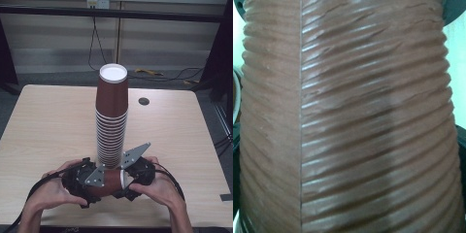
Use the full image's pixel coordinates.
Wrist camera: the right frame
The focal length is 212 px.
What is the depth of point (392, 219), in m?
0.05
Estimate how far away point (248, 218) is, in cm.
6.4
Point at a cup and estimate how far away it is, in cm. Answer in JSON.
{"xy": [349, 120], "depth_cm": 5.1}
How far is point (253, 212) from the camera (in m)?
0.06
